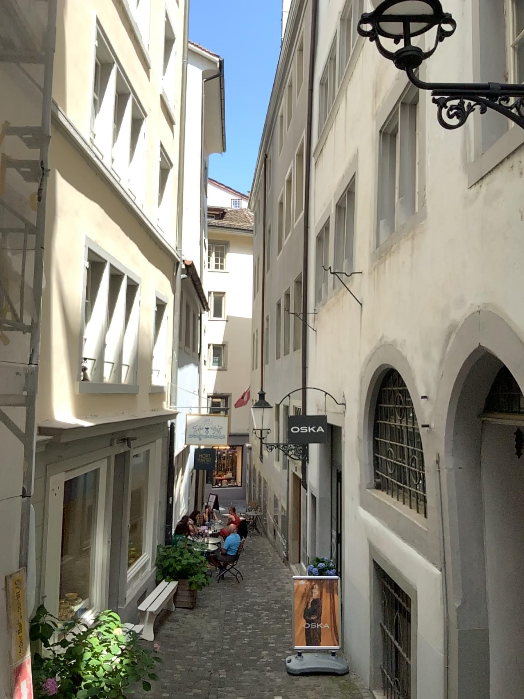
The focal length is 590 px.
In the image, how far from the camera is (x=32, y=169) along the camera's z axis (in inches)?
115

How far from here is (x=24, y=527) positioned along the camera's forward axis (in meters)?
3.19

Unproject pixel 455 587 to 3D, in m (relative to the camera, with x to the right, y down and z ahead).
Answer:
(1.49, 1.85, 4.52)

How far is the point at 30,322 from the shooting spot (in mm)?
3125

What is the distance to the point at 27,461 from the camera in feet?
10.5

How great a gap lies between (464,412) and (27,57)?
3697 mm

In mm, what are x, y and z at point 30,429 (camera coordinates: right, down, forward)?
(-1291, 450, 3242)

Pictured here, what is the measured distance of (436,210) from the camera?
4699 millimetres

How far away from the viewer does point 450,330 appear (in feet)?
14.4

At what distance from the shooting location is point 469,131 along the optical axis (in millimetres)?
4102

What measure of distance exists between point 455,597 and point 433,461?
1.04m

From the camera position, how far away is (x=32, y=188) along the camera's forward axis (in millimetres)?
2930

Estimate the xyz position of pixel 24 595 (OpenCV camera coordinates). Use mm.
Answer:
(-1306, 1356, 3205)

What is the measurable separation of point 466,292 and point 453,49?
1.95m

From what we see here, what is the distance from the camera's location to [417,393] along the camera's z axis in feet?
16.2
